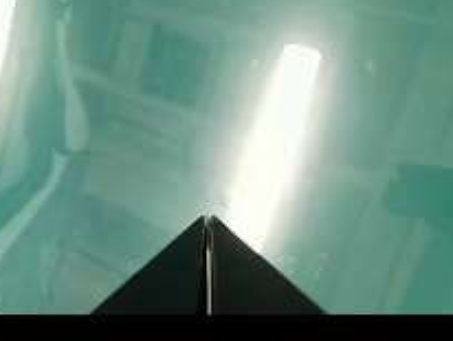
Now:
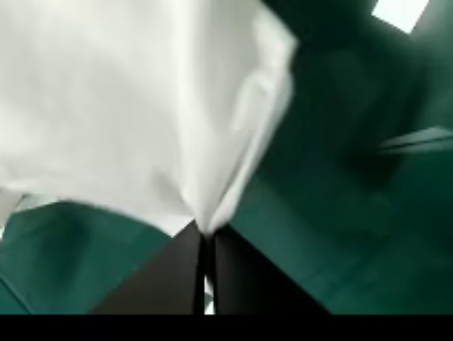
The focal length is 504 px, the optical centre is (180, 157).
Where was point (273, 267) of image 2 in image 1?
on the gripper
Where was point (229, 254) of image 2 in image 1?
on the gripper
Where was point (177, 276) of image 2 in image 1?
on the gripper
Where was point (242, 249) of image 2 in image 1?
on the gripper
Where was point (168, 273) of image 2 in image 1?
on the gripper
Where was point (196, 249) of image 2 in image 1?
on the gripper
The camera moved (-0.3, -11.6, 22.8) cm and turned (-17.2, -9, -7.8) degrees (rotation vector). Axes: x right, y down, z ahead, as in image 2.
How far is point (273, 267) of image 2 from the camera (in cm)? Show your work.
Same point in image 1: it moves with the camera, so can't triangulate
Estimated depth ~ 12.6 cm
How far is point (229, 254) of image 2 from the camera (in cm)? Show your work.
Same point in image 1: it moves with the camera, so can't triangulate
Estimated depth ~ 13.4 cm
